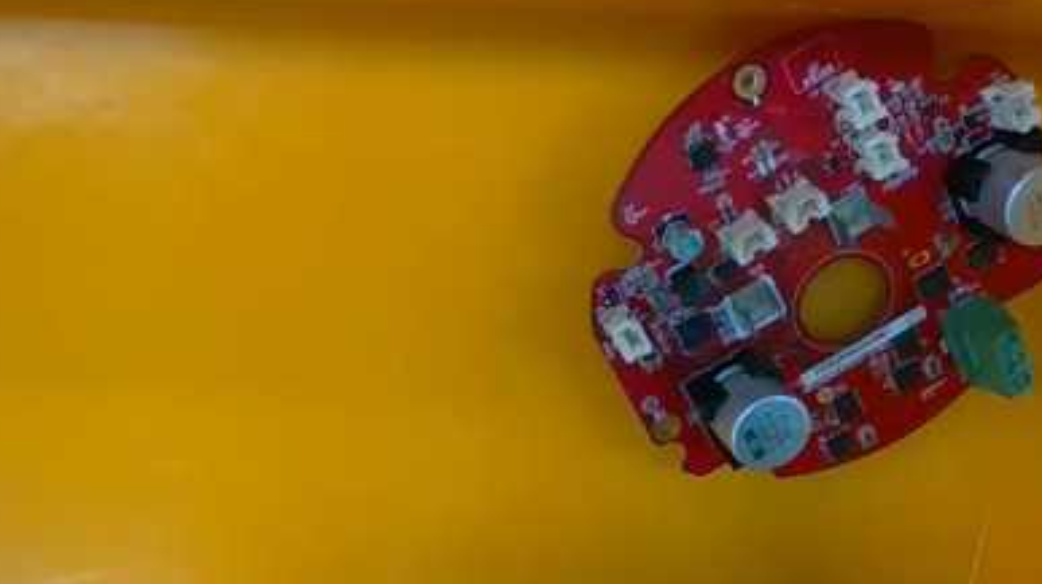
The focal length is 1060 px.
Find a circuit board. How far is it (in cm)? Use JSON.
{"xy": [728, 219], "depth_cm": 19.4}
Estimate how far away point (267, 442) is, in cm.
21.6
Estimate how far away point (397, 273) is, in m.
0.207
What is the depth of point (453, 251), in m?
0.207
